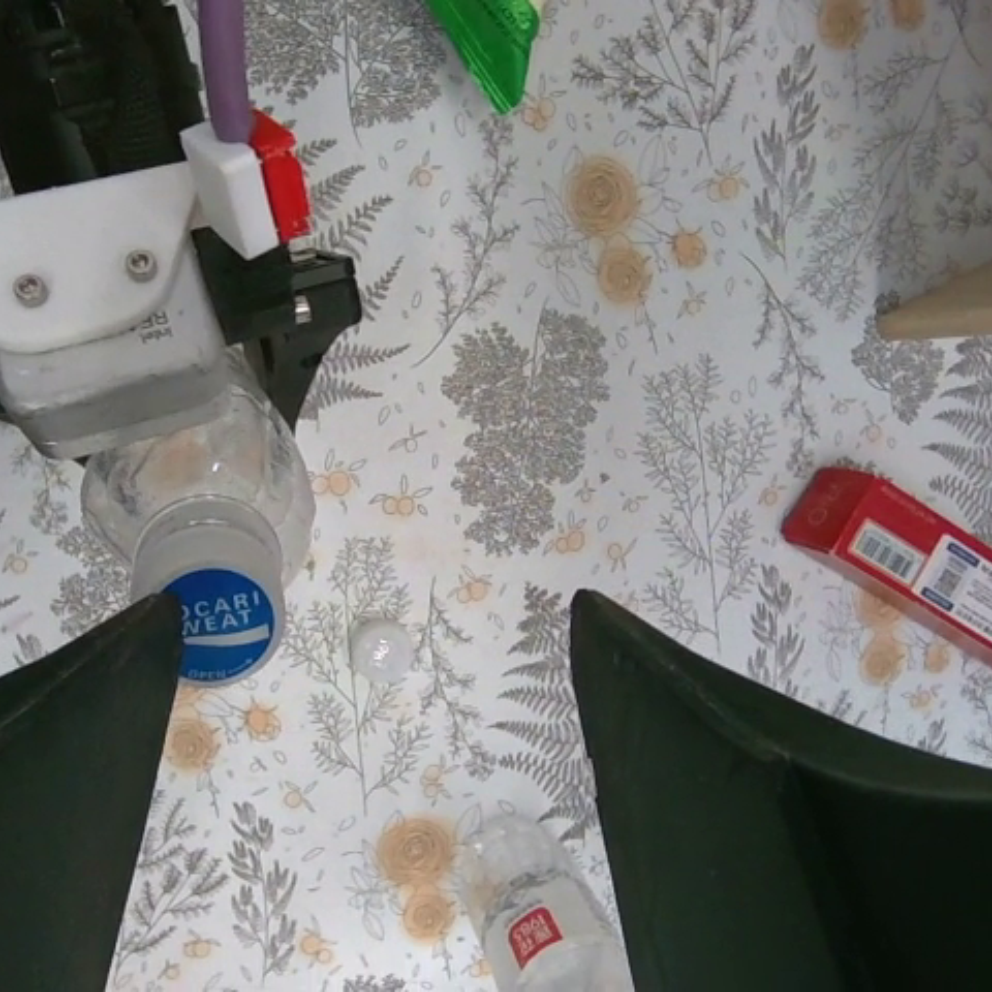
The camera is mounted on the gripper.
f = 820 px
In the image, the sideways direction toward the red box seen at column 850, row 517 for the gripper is right.
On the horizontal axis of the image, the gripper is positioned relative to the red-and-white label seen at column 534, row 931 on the left.
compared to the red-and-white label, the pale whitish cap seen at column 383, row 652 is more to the left in this shot.
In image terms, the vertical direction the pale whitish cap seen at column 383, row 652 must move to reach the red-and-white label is down.
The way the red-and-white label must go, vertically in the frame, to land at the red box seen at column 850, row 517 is up.
